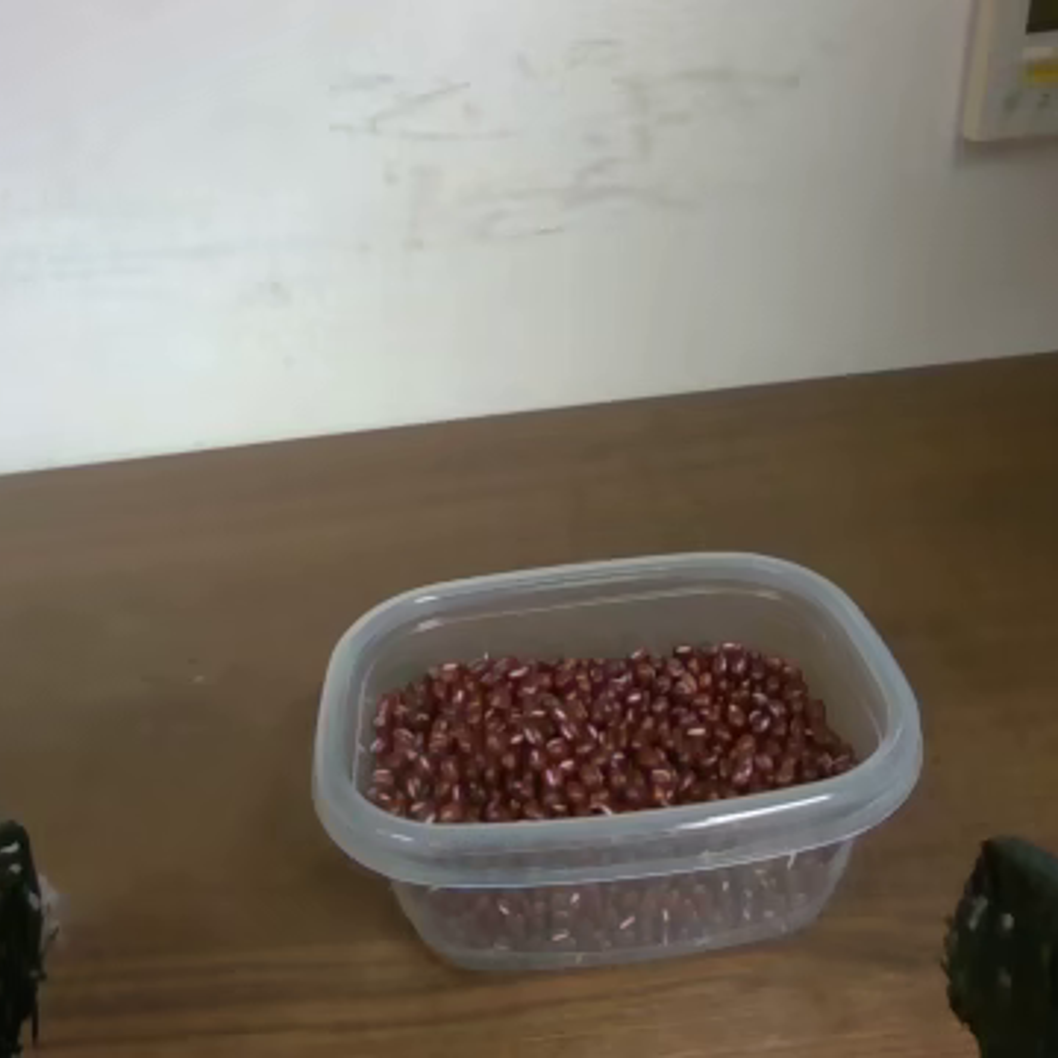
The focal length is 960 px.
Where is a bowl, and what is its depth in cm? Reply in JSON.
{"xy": [683, 880], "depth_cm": 24.3}
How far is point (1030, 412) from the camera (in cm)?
55.7
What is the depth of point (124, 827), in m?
0.338
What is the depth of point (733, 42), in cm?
52.2
